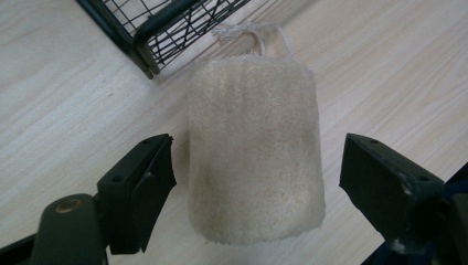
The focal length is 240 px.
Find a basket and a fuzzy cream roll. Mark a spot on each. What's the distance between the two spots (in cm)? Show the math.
Basket: at (153, 28), depth ≈ 5.7 cm
Fuzzy cream roll: at (257, 198), depth ≈ 9.2 cm
Offset in the image plane ≈ 5.8 cm
Depth offset = 9.2 - 5.7 = 3.5 cm
Straight-line distance = √(offset in the image plane² + depth offset²) = √(5.8² + 3.5²) = 6.8 cm
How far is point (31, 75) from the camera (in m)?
0.12
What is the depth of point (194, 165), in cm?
10.1
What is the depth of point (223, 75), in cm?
9.5
